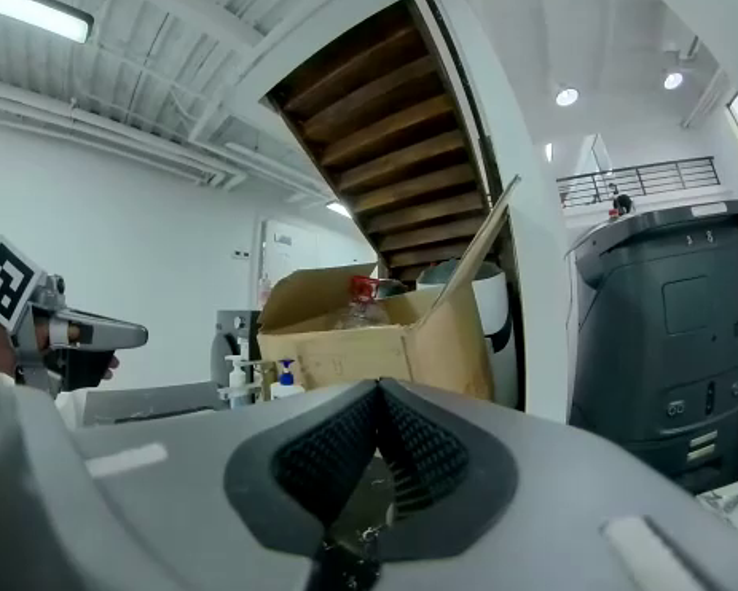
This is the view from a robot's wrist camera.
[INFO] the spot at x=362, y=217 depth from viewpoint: 234.4 cm
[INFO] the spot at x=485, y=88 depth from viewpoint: 51.5 cm
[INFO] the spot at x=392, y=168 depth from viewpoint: 172.7 cm
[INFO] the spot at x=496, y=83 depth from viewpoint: 49.4 cm
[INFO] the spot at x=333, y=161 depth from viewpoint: 184.8 cm
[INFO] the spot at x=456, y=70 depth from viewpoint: 124.2 cm
